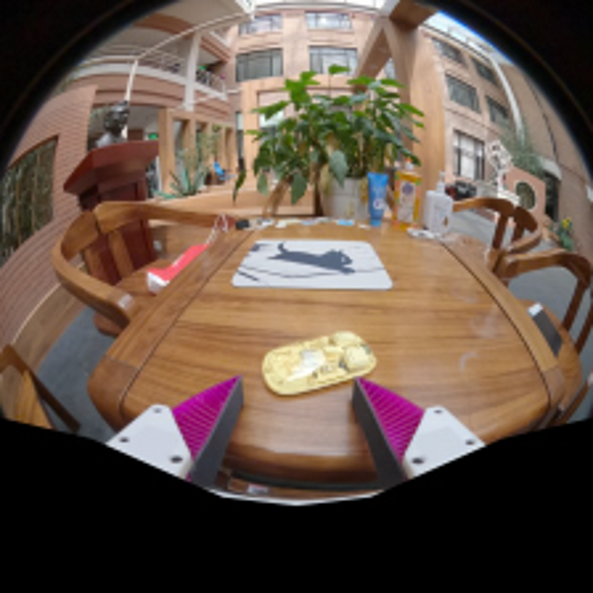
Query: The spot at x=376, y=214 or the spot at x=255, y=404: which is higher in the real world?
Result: The spot at x=376, y=214.
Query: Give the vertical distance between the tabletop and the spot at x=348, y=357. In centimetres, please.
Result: 1.6 centimeters.
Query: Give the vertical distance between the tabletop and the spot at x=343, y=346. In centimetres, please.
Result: 1.6 centimeters.
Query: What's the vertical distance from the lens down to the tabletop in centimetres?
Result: 18.2 centimeters.
